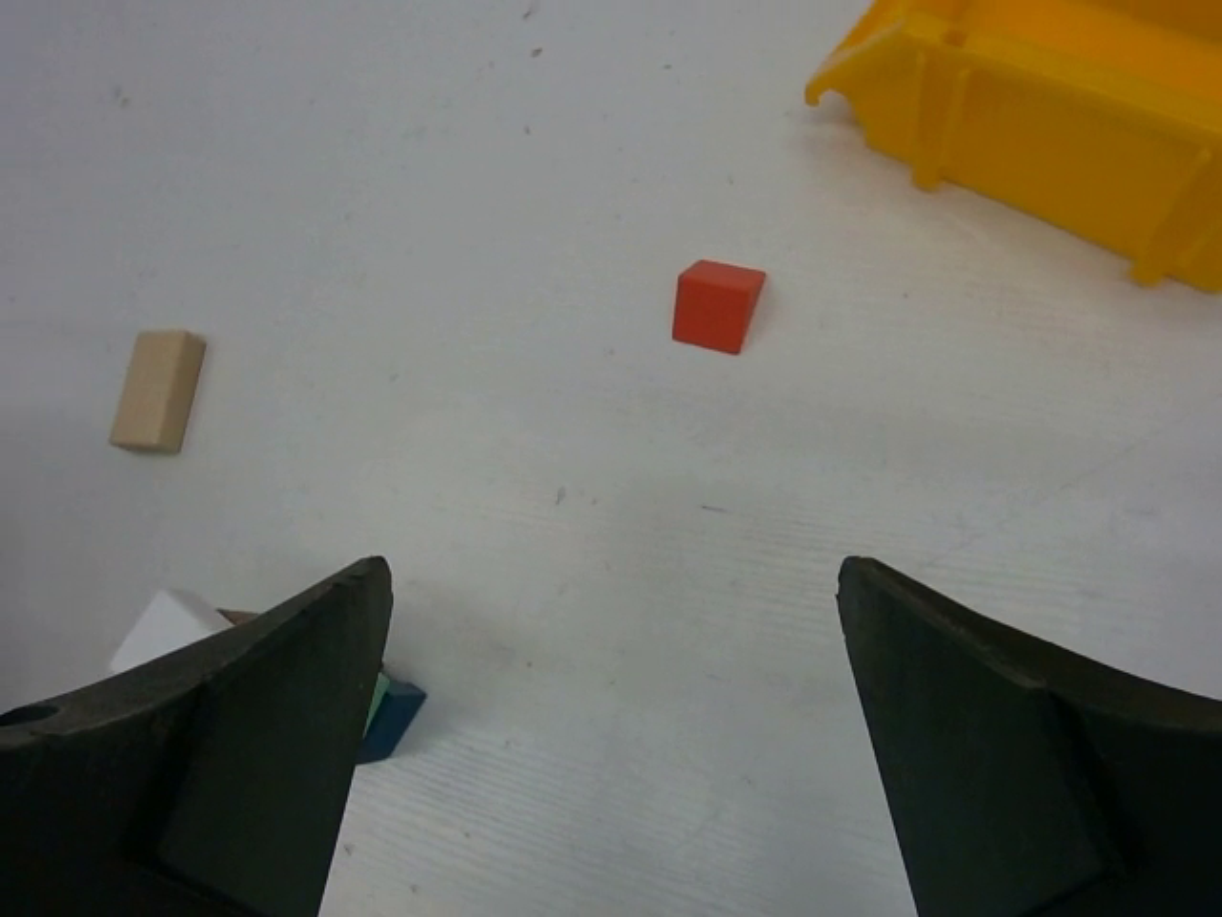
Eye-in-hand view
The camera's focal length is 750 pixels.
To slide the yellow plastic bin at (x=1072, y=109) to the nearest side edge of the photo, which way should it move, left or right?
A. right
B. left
A.
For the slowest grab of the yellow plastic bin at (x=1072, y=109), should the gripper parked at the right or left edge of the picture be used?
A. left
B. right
A.
